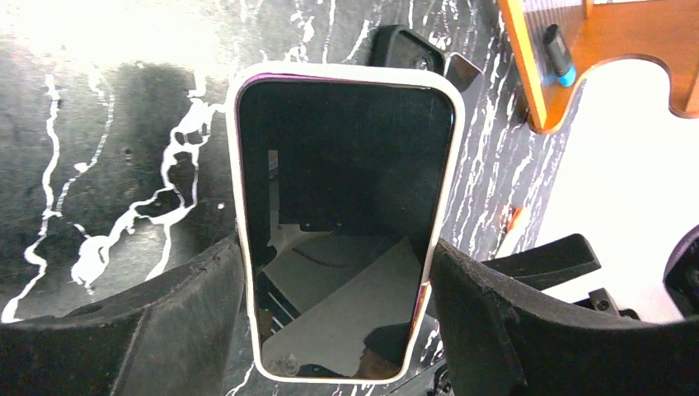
Query: Could you tell me how far apart the spot at pixel (453,233) and the spot at pixel (618,238) really are? Use centimetres.
Result: 45.6 centimeters.
Query: Range to the spot at pixel (62,77)? Use centimetres.
Result: 12.0 centimeters.
Query: How far is the spot at pixel (453,233) from me, looking through this camera? Use centimetres.
Result: 39.8 centimeters.
Query: depth of the spot at pixel (311,306)
Use centimetres.
Result: 14.5 centimeters.
Query: Does the spot at pixel (618,238) fall at a range of less than 100 centimeters from the camera?
Result: Yep.
Query: The spot at pixel (186,223) — depth? Use centimetres.
Result: 16.7 centimeters.
Query: distance from camera to the spot at pixel (246,131)? Use centimetres.
Result: 11.1 centimeters.
Query: Is the spot at pixel (111,167) in excess of 30 centimeters from the lens?
Result: Nope.
